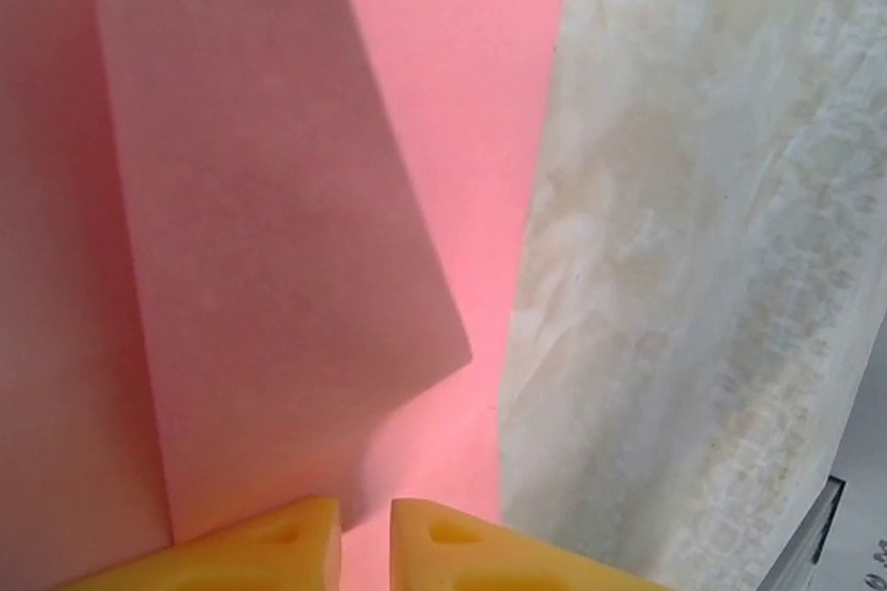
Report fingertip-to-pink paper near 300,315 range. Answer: About 0.034 m.
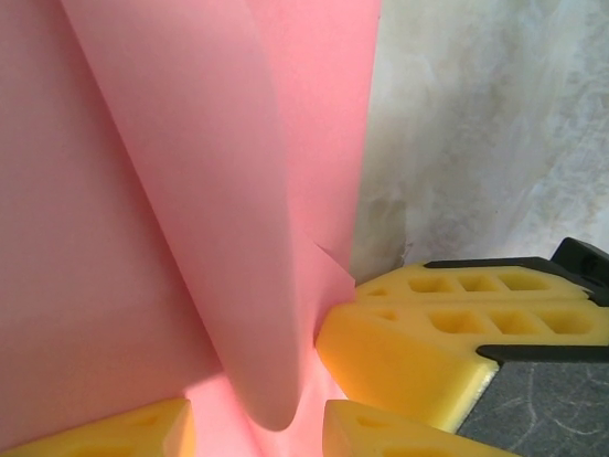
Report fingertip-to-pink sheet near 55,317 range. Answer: About 0.048 m.
